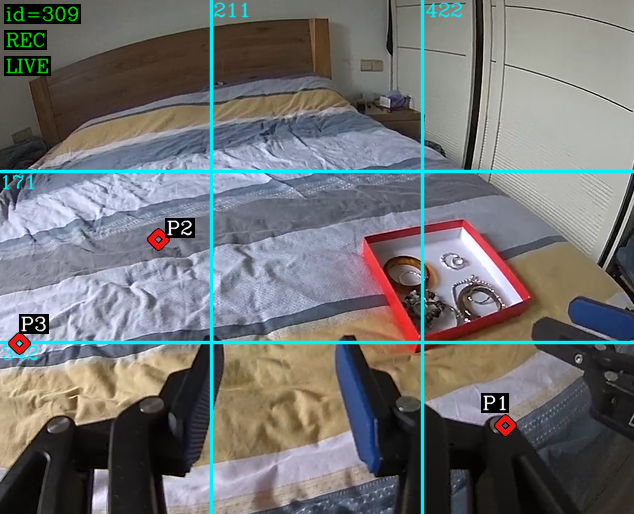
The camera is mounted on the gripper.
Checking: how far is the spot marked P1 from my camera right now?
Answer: The camera is 6.7 centimeters from the spot marked P1.
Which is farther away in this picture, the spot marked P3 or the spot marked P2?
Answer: That's the spot marked P2.
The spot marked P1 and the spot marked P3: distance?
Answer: About 60.3 centimeters.
